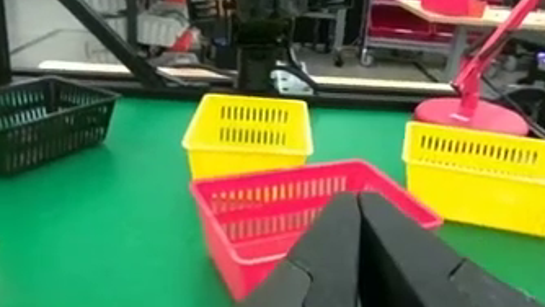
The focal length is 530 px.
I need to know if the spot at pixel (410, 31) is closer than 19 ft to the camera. Yes.
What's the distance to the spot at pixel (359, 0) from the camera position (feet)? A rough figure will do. Depth: 14 ft.
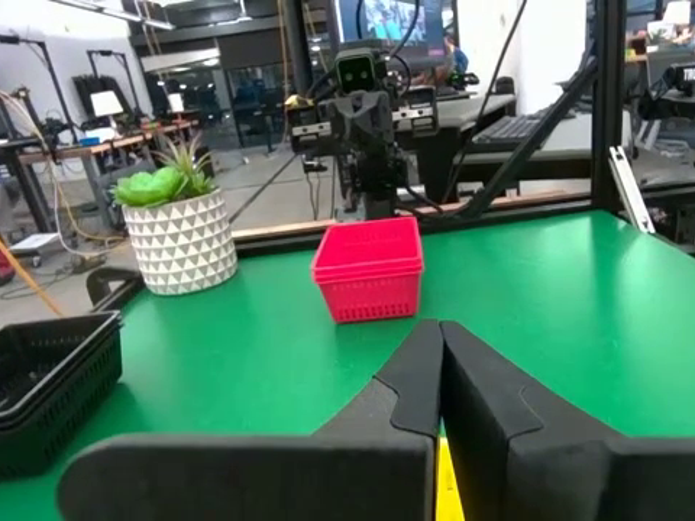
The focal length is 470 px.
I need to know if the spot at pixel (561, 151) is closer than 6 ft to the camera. Yes.
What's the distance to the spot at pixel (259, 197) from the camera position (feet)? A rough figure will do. Depth: 17 ft.
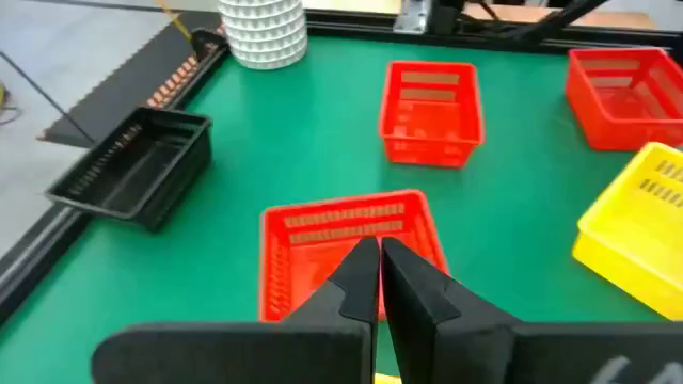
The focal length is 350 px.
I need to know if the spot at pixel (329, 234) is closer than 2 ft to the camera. Yes.
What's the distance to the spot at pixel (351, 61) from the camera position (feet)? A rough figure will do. Depth: 2 ft.
